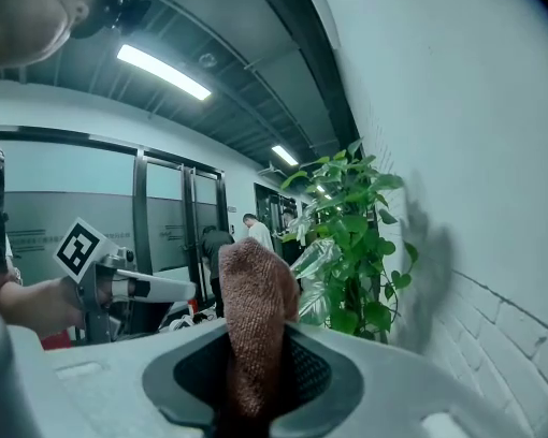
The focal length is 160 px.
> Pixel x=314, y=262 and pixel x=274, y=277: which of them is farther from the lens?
Pixel x=314, y=262
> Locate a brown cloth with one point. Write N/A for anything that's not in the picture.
x=255, y=316
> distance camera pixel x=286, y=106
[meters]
2.27 m
